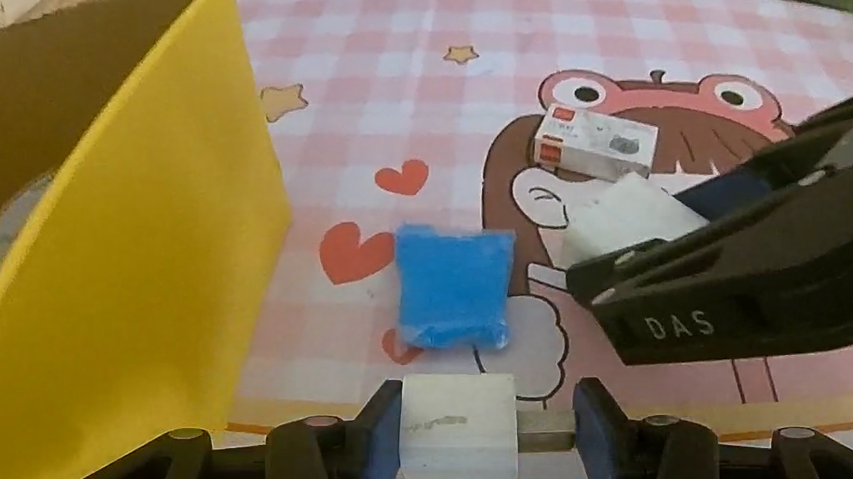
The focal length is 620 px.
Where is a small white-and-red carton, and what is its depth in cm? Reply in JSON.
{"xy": [595, 144], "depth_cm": 28.1}
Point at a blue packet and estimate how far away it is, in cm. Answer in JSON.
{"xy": [454, 290], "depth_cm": 23.2}
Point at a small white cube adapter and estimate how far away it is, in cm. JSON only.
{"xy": [459, 431], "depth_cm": 13.5}
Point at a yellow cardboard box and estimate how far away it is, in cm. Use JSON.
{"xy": [145, 211], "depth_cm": 14.7}
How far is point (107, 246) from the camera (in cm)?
13.1
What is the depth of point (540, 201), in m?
0.278
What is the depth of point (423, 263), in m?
0.241
